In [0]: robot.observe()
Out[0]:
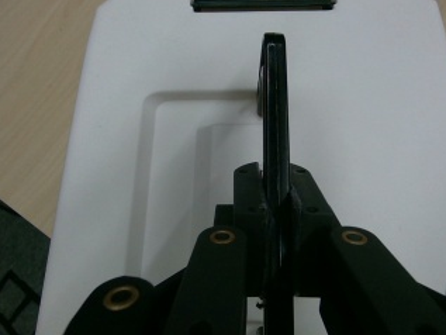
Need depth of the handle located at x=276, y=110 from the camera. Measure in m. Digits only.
0.099
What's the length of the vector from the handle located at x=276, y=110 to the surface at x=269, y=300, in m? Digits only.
0.057
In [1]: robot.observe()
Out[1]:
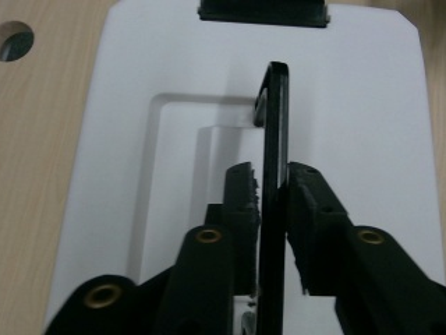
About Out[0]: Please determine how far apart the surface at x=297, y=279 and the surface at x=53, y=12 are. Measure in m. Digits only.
0.447
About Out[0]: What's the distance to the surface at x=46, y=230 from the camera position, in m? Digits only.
0.310
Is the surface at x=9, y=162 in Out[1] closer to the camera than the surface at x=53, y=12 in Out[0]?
yes
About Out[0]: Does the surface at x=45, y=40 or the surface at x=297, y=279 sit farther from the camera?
surface at x=45, y=40
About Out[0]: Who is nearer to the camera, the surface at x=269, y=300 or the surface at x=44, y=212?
surface at x=269, y=300
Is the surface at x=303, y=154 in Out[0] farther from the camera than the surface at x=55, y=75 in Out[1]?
no
